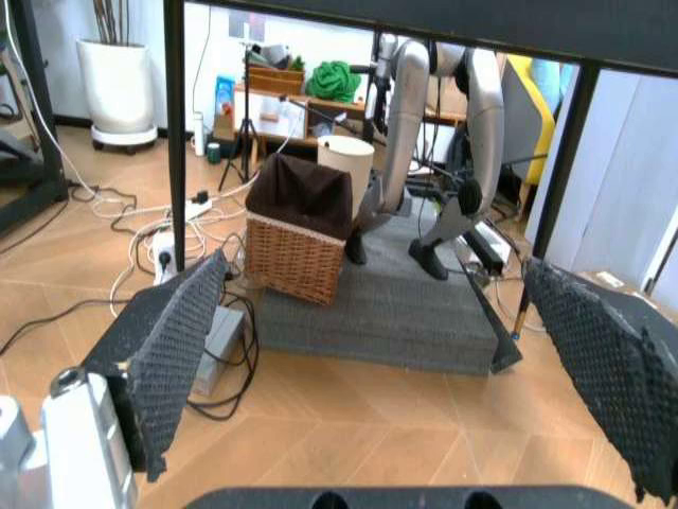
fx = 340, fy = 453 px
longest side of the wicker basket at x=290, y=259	287 mm
